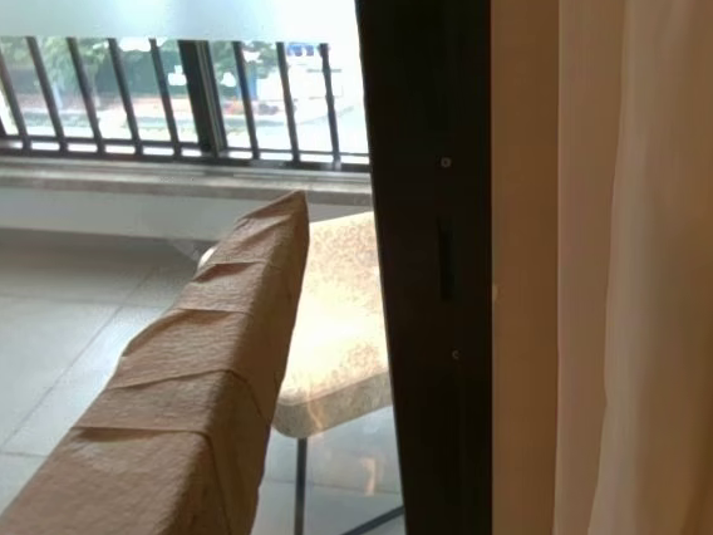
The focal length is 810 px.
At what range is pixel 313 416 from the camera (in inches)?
55.40

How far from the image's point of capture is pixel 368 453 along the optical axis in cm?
178.2

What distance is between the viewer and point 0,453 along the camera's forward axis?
1.966 meters

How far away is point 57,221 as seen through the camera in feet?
8.988

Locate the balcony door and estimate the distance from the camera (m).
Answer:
[413,245], 0.600 m

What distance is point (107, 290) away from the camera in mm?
2431

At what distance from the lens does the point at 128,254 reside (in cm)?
257.9

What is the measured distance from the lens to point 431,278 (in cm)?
60.0

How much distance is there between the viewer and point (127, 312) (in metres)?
2.335

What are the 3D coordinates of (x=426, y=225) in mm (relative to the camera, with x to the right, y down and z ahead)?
(53, -29, 588)
